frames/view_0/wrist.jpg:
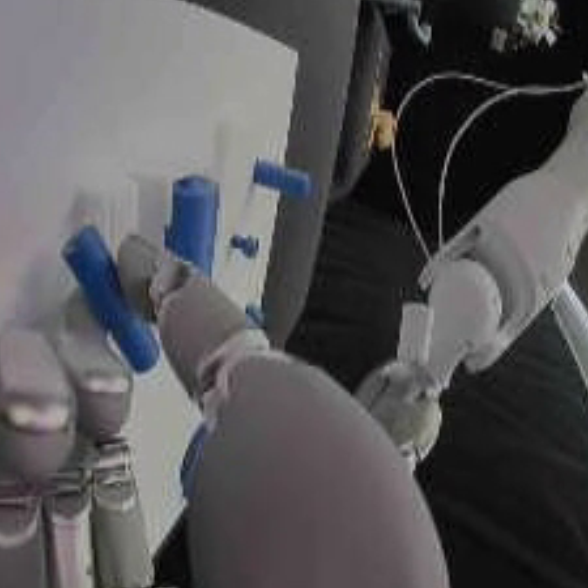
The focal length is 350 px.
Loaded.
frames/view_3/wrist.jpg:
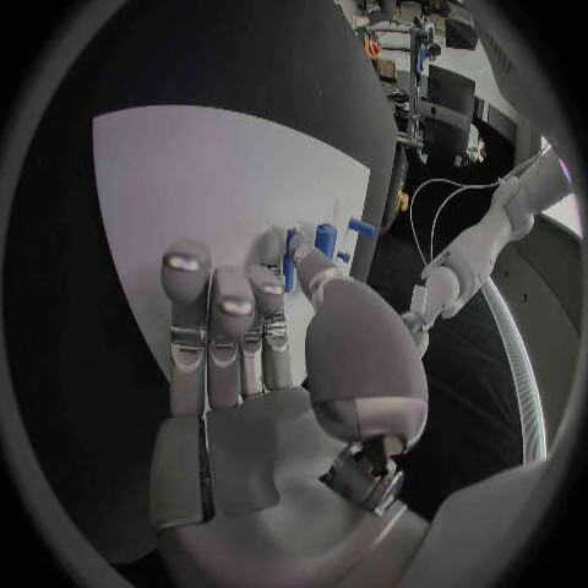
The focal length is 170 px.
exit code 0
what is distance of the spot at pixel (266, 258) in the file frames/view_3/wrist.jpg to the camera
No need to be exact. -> 6 inches.
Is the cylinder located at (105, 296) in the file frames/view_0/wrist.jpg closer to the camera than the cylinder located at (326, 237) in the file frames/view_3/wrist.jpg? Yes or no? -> Yes.
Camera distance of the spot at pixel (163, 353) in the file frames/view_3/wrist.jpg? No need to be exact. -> 3 inches.
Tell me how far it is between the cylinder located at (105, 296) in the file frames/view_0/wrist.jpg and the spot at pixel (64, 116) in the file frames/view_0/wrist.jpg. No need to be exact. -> 2 inches.
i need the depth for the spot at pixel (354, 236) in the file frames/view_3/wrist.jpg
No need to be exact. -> 13 inches.
